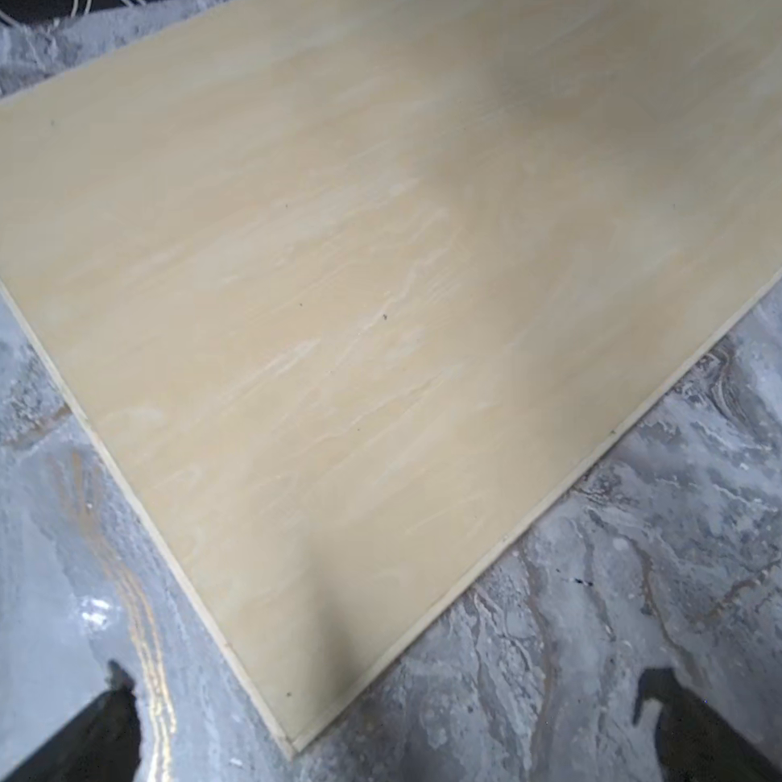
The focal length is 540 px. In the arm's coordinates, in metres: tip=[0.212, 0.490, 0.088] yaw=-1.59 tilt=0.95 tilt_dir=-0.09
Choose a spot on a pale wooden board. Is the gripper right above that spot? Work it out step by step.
Pale wooden board: at (374, 233)
Spot straight below the gripper: (377, 722)
Offset right in the picture ≈ -0.007 m
Offset up in the picture ≈ 0.177 m
Picture right, in the arm's axes = (cos(yaw), sin(yaw)) = (cos(-1.59), sin(-1.59)) = (-0.019, -1.000)
Picture up, in the arm's axes = (-sin(yaw), cos(yaw)) = (1.000, -0.019)
Move = offset right · picture right + offset up · picture up = -0.007 · (-0.019, -1.000) + 0.177 · (1.000, -0.019) = (0.177, 0.004) m
Target = tip + move = (0.212, 0.490) + (0.177, 0.004) = (0.389, 0.494) m
Length of the move = √(0.177² + 0.004²) = 0.177 m
Lined up (within 0.02 m)? 0.177 ≥ 0.02, so no
